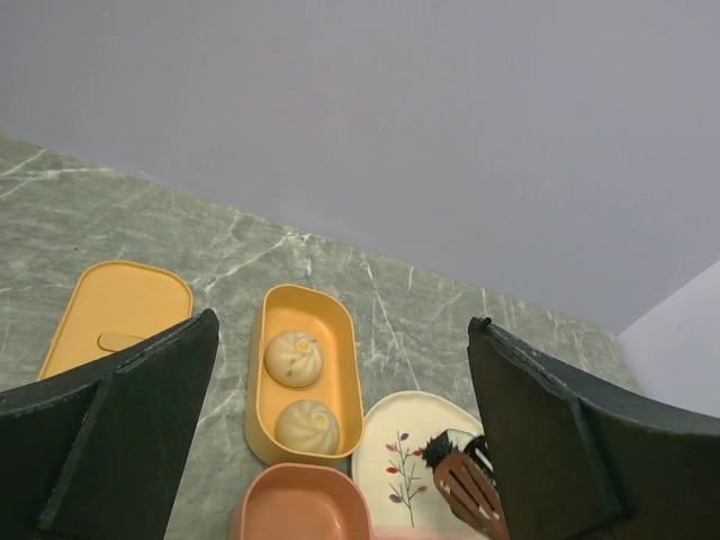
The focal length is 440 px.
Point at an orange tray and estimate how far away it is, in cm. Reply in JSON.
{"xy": [290, 306], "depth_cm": 50.1}
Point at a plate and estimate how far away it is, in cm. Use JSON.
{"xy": [406, 505], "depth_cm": 40.5}
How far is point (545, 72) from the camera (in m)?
0.527
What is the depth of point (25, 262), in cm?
39.7
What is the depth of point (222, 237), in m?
0.544
